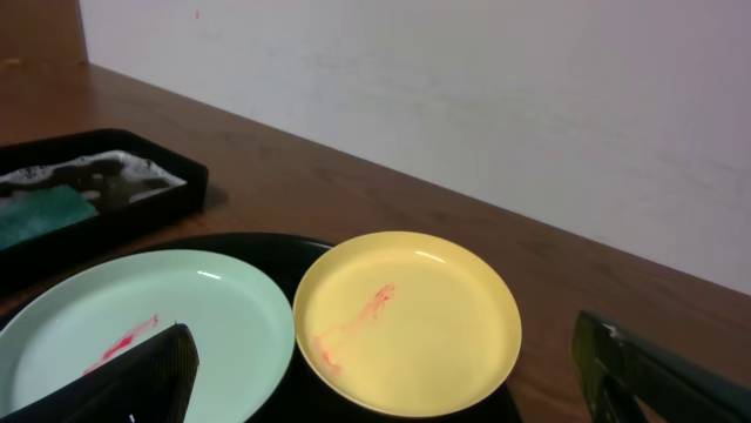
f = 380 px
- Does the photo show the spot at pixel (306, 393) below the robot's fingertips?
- Yes.
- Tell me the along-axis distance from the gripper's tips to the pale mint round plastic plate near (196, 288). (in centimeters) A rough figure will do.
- 19 centimeters.
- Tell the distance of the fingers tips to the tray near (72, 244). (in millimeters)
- 339 millimeters.
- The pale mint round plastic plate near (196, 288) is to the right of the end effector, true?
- No.
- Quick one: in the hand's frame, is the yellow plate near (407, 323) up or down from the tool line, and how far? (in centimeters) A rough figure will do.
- Down by 15 centimeters.
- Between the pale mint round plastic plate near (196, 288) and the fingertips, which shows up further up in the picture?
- The pale mint round plastic plate near (196, 288).
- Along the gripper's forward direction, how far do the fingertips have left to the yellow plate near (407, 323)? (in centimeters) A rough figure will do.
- 18 centimeters.
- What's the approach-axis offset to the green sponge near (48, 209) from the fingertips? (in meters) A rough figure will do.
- 0.25 meters.
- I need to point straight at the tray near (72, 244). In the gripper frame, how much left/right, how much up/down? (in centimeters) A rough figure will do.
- Left by 26 centimeters; down by 9 centimeters.
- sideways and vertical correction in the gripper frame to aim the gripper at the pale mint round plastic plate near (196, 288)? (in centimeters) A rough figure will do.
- Left by 15 centimeters; down by 12 centimeters.
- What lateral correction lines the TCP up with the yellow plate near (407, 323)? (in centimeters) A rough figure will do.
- Right by 3 centimeters.
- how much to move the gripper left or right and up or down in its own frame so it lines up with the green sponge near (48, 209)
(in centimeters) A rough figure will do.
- Left by 30 centimeters; down by 7 centimeters.
